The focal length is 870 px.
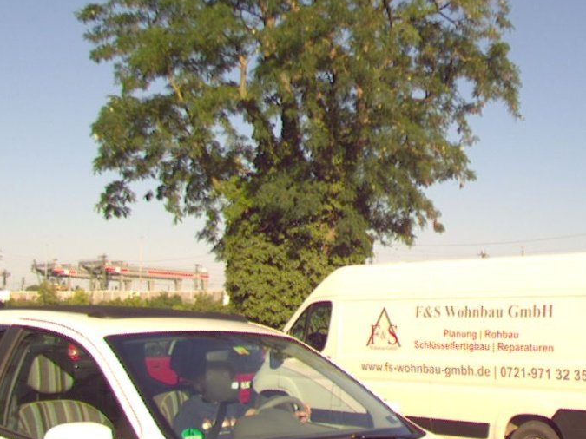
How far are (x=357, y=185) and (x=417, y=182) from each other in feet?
4.99

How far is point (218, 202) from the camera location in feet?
79.7

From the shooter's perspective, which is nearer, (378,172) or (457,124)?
(378,172)

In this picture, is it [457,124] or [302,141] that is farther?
[457,124]

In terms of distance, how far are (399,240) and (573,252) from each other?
1663 centimetres

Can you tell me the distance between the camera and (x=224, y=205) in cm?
2441

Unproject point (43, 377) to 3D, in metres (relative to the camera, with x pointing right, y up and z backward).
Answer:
(-1.17, -0.73, -4.18)

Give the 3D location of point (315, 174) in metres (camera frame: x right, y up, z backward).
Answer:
(0.59, 1.07, -21.63)

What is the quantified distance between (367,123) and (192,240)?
24.5 ft

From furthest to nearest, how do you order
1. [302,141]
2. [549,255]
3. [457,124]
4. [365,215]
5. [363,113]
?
[457,124] > [365,215] > [363,113] > [302,141] > [549,255]

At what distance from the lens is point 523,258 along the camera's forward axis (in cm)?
927

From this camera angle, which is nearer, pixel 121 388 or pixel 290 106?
pixel 121 388

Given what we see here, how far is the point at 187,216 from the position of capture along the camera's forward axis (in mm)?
25443

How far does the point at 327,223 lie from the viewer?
21937 mm

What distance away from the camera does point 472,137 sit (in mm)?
24904

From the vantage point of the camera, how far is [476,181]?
71.9 feet

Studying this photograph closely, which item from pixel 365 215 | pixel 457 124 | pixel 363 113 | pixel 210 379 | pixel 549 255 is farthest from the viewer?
pixel 457 124

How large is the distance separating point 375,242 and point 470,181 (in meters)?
2.94

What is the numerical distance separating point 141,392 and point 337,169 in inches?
650

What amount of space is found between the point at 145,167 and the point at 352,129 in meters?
5.45

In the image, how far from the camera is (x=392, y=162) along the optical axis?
79.0 feet

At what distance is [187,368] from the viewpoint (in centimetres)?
438

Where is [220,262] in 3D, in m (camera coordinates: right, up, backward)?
(-2.15, -1.27, -26.27)
